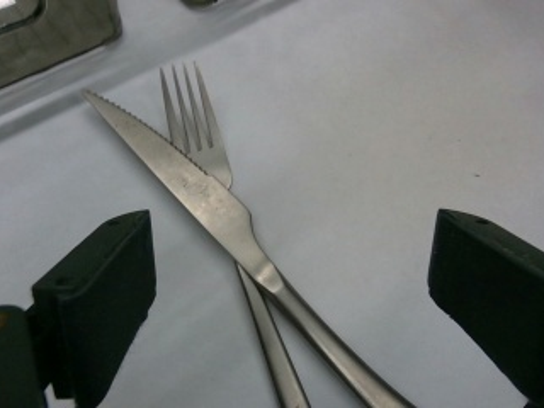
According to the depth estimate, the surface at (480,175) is 21.1 centimetres from the camera.
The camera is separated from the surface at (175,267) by 16.1 centimetres.
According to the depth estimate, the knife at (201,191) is 16.9 centimetres from the camera.
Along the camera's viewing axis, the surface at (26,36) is 15.4 centimetres out.
